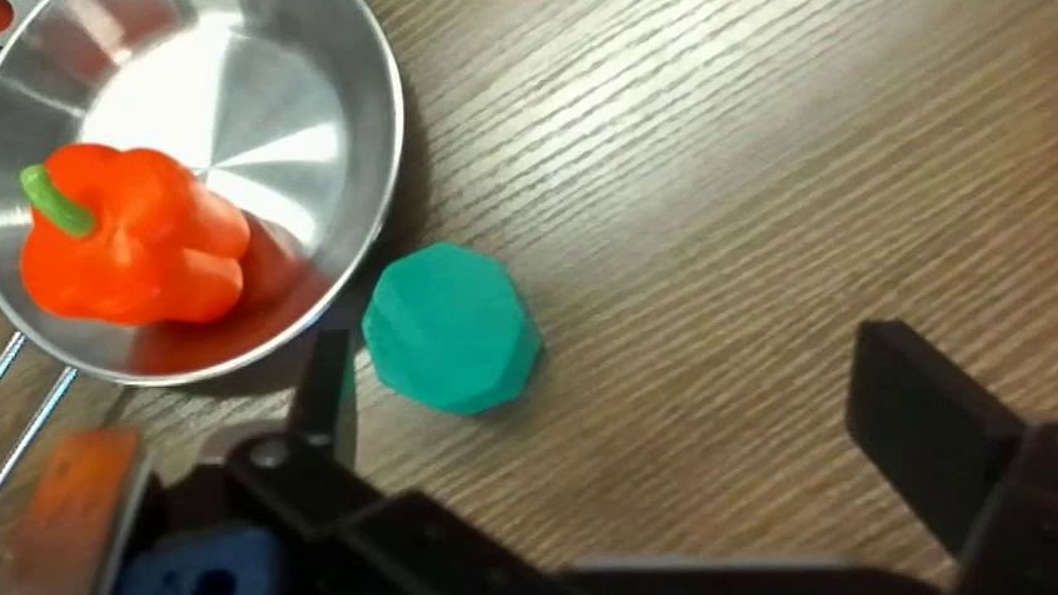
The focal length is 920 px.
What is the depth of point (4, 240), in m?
0.28
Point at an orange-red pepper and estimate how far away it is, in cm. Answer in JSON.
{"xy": [132, 236], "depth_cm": 21.9}
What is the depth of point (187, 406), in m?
0.27
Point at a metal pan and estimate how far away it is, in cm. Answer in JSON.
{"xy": [344, 59], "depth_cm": 26.9}
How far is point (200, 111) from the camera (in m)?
0.29
